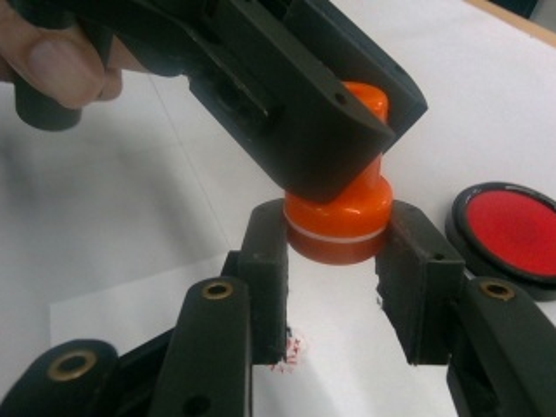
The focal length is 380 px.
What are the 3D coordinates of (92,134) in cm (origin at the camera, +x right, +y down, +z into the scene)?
(-11.3, -4.5, 23.7)

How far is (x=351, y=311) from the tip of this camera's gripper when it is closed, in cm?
6.6

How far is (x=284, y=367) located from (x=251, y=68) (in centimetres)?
11.5

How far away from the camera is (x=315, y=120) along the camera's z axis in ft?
0.227

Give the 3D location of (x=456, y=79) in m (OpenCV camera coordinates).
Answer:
(0.150, -0.109, 0.307)

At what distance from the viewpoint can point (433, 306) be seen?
0.242ft

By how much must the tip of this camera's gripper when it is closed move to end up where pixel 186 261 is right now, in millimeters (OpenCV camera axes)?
(-57, 18, 66)

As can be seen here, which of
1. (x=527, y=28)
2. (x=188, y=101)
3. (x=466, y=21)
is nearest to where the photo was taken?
(x=188, y=101)

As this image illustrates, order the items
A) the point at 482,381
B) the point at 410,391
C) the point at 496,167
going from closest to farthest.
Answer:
the point at 482,381 < the point at 410,391 < the point at 496,167

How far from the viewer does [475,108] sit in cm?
27.9

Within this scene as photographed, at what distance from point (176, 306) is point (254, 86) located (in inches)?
4.66

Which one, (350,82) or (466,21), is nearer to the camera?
(350,82)

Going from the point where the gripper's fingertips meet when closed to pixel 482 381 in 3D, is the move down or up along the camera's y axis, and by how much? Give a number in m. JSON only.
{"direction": "down", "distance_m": 0.024}

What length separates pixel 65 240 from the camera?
7.24 inches

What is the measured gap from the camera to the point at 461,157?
23.8 centimetres

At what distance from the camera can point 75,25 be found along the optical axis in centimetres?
8.8

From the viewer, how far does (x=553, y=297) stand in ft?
0.540

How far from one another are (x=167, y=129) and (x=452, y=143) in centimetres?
18.7

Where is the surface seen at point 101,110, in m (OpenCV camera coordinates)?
(-0.116, -0.065, 0.255)

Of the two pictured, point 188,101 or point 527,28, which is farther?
point 527,28

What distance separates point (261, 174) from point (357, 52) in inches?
5.38

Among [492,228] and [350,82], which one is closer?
[350,82]

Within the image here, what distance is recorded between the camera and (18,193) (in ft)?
0.665

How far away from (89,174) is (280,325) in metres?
0.179

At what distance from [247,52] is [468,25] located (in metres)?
0.416

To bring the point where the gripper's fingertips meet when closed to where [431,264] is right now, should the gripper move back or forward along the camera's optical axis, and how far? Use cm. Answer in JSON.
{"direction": "back", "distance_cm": 4.2}

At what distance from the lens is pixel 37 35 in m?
0.086
